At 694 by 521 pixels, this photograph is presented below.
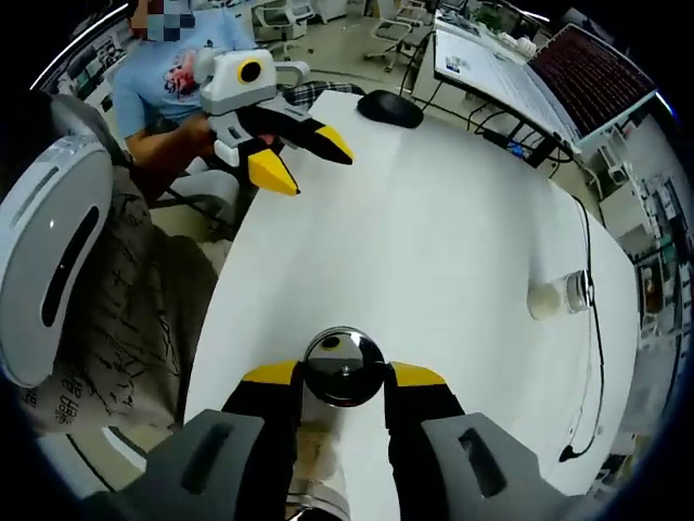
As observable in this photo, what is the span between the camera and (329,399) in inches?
4.15

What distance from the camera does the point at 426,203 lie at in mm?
260

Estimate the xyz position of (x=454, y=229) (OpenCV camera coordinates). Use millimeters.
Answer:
(133, -36, 251)

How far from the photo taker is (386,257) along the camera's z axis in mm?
233

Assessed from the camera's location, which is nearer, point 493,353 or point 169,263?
point 493,353

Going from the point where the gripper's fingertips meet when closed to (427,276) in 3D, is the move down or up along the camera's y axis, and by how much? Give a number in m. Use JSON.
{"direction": "up", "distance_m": 0.038}

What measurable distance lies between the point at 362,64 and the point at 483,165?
2.305 m

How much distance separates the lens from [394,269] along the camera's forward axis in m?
0.230

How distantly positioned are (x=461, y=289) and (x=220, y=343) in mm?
260

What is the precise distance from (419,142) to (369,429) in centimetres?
36.9

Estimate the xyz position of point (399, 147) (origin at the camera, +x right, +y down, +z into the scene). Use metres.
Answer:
(0.077, -0.158, 0.288)

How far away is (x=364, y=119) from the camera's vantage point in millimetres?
303

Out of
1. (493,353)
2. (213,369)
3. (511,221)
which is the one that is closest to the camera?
(213,369)

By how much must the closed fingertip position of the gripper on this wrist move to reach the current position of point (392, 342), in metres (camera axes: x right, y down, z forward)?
(0.034, 0.024, 0.079)

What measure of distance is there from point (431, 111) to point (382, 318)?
1920 millimetres

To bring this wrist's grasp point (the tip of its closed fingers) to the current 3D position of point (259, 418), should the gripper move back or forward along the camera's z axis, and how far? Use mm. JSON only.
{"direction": "back", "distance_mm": 73}

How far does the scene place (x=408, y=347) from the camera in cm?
20.6

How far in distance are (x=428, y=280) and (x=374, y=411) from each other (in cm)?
14.5

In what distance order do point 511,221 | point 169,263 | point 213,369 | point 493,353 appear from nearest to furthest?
1. point 213,369
2. point 493,353
3. point 169,263
4. point 511,221

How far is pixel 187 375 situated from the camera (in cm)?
20.5

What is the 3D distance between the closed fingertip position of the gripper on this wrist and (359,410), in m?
0.105

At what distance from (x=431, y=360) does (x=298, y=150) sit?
0.295 metres

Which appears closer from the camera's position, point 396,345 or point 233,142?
point 233,142

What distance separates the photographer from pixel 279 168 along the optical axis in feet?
0.545

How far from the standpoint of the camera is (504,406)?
0.184 m

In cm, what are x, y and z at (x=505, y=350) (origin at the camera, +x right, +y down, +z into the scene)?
(19.3, 10.8, 20.8)

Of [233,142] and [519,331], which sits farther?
[519,331]
